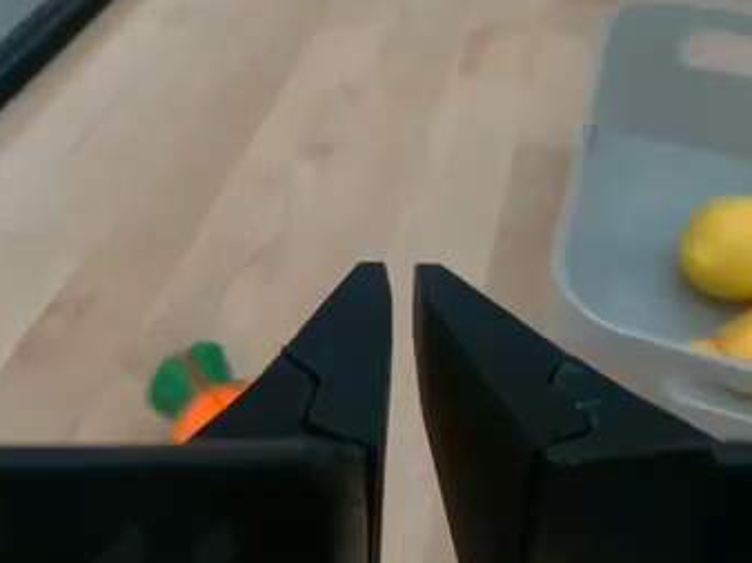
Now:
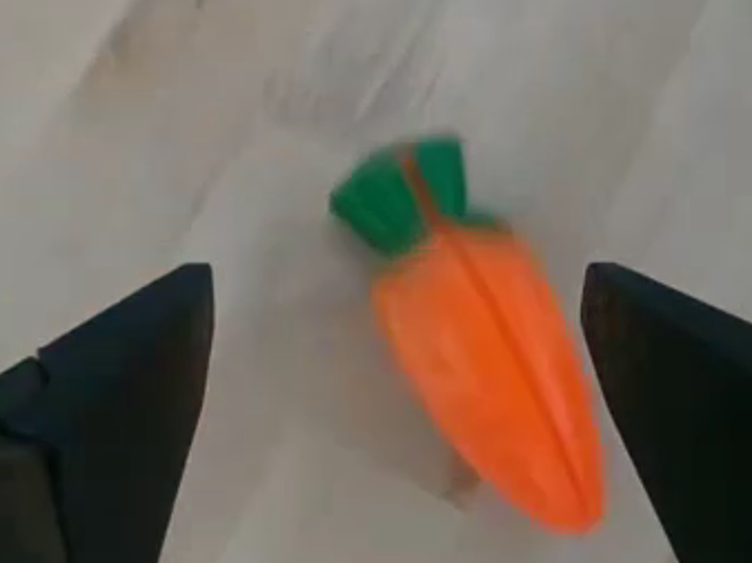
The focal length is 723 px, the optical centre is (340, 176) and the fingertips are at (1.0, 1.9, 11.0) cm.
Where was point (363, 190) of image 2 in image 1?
[161, 382]
